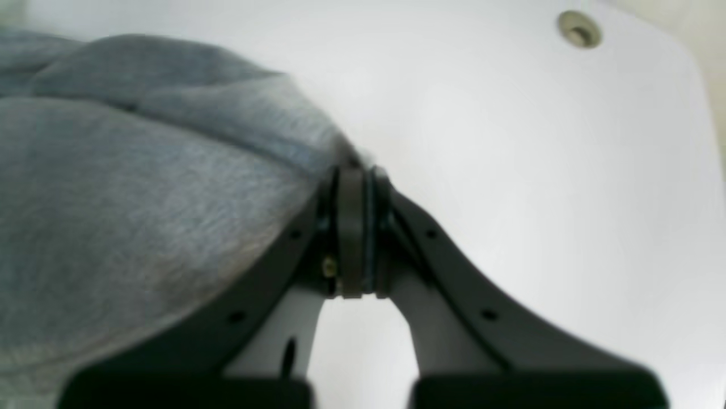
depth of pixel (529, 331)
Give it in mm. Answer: 55 mm
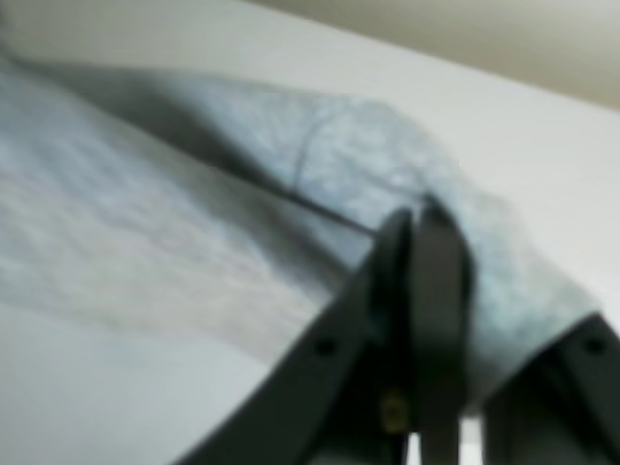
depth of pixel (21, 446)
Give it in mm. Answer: 518 mm
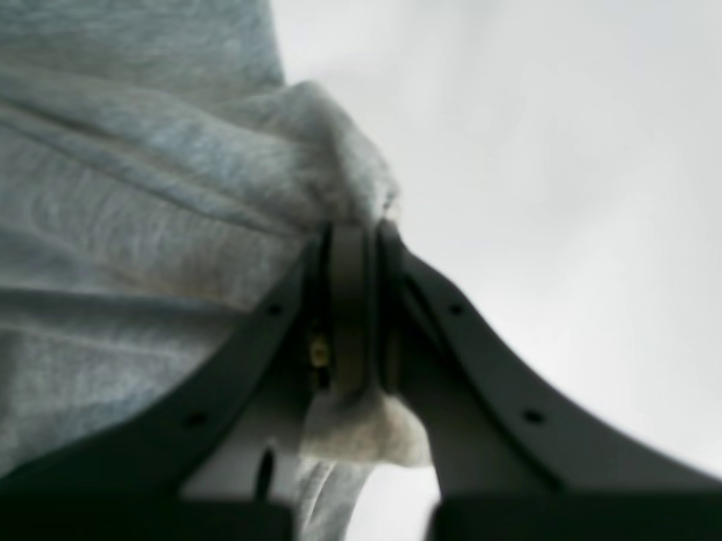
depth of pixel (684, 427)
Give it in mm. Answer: 232 mm
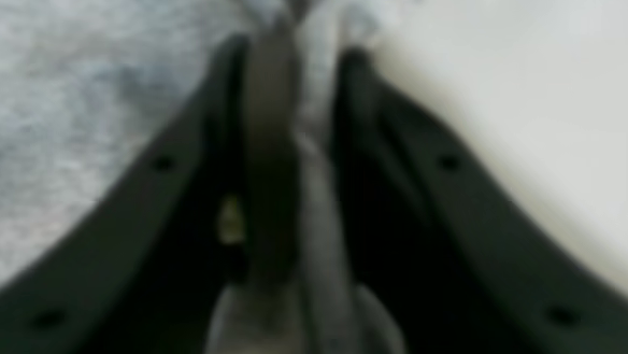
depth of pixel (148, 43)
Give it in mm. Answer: 124 mm
